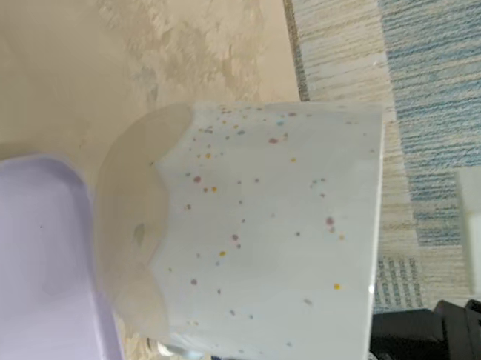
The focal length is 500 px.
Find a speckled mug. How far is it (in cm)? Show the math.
Pixel: (239, 191)
Endpoints: (226, 357), (243, 104)
Size in pixels = sqrt((243 - 226)**2 + (357 - 104)**2) = 254 px
Actual size ~ 8.1 cm
Depth = focal length * actual size / size in pixels = 500 * 8.1 / 254 = 15.9 cm
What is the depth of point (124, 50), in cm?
37.3
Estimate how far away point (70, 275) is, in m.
0.302
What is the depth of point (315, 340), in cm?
15.2
